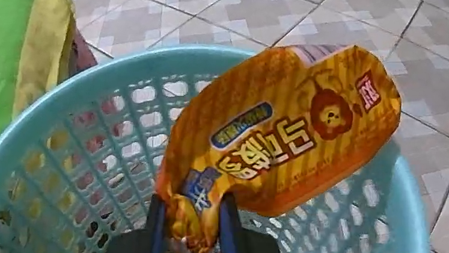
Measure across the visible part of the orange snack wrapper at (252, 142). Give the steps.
Actual size ≈ 6.2 cm
Endpoints: (200, 90), (310, 200)
Size in pixels = sqrt((310 - 200)^2 + (200 - 90)^2) = 156 px
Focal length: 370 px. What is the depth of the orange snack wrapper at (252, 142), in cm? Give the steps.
Depth = focal length * actual size / size in pixels = 370 * 6.2 / 156 = 14.7 cm
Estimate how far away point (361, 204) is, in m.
0.199
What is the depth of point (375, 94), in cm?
15.4
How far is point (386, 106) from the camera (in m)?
0.153
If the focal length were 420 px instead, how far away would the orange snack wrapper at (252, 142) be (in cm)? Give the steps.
Depth = focal length * actual size / size in pixels = 420 * 6.2 / 156 = 16.7 cm
